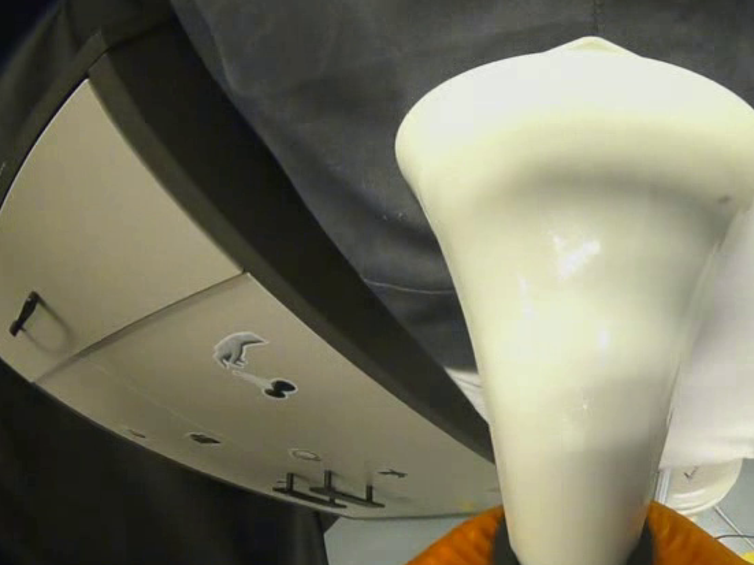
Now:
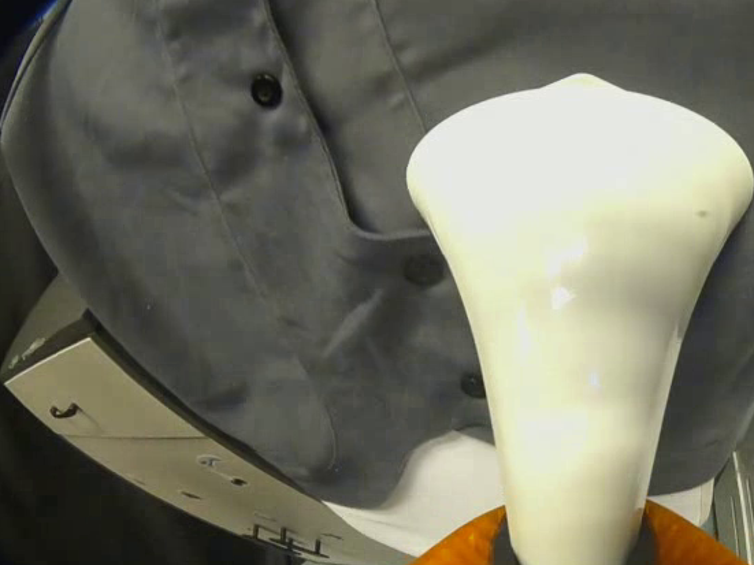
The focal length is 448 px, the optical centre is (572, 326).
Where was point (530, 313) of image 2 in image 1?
moved
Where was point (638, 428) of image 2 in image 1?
moved
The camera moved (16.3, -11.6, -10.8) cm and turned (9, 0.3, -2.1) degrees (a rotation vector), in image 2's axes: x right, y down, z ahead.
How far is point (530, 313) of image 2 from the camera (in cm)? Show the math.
In image 1: it moved, so can't triangulate
Estimated depth ≈ 11.1 cm
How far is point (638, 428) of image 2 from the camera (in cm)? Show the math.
In image 1: it moved, so can't triangulate
Estimated depth ≈ 11.1 cm
